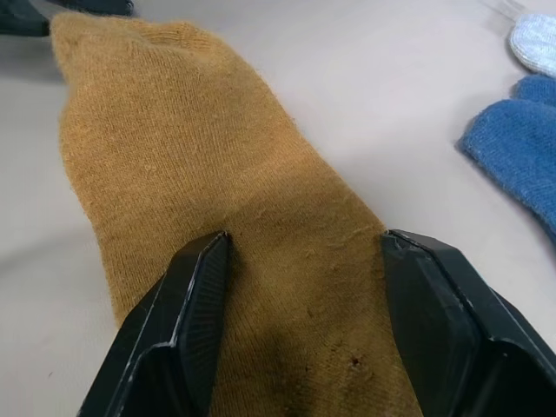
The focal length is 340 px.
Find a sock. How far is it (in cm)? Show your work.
Position in the image: (182, 149)
Endpoints: (98, 243), (352, 192)
Size in the image = sqrt((352 - 98)^2 + (243 - 192)^2) = 259 px
Physical size: about 7.7 cm
Distance = focal length * physical size / size in the image = 340 * 7.7 / 259 = 10.1 cm
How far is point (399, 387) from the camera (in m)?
0.081
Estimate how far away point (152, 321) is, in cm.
6.3
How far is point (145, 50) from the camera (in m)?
0.107
